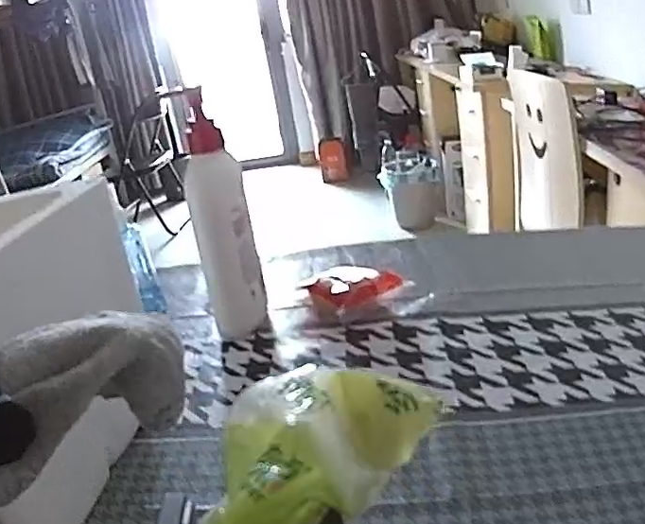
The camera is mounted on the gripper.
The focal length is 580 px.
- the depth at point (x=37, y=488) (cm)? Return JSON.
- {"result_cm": 24.3}
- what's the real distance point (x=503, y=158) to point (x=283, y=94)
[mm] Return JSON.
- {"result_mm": 2371}
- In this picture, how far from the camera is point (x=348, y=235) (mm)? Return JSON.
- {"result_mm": 2676}
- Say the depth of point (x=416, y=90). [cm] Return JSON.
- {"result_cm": 305.3}
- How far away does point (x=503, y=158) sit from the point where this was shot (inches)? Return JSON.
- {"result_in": 70.7}
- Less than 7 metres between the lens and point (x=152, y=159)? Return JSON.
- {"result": true}
